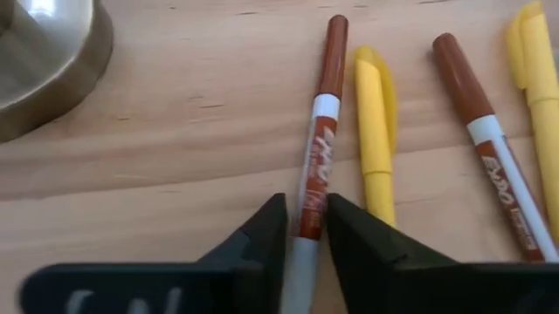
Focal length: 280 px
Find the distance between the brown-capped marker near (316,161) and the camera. Approx. 10.0 centimetres
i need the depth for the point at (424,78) Approx. 12.3 centimetres
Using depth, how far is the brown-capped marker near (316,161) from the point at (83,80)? Approx. 9.9 centimetres
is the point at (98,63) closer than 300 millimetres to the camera Yes
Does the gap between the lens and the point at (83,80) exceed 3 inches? Yes
